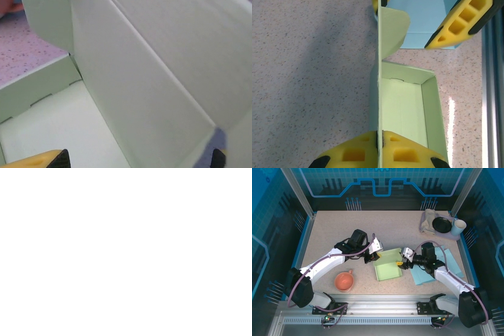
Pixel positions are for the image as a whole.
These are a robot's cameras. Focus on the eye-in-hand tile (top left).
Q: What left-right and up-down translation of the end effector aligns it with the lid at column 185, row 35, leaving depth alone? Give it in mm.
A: Shift it 14 mm to the right and 49 mm up.
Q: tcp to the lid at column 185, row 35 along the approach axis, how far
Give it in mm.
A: Roughly 8 mm.
